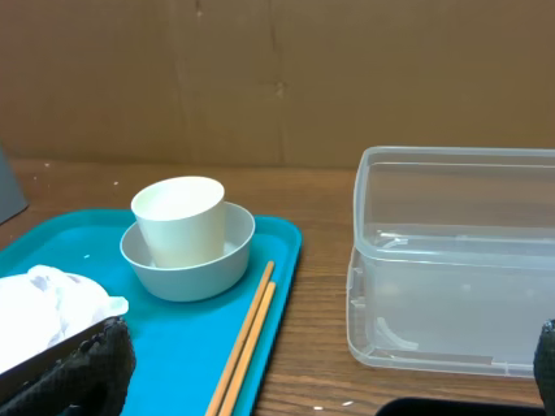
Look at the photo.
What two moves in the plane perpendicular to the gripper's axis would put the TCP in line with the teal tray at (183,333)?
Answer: 12.1 cm to the left, 17.9 cm down
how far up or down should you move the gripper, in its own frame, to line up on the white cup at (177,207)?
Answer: 8.9 cm down
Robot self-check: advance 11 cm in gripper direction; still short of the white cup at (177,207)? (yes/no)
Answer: yes
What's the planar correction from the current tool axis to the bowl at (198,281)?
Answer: 11.3 cm to the left, 14.6 cm down
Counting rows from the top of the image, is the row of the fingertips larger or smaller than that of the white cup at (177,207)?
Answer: larger
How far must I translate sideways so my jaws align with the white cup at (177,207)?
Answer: 12.9 cm to the left
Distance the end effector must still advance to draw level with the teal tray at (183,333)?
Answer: 18.8 cm
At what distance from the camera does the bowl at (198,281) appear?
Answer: 35.1 cm
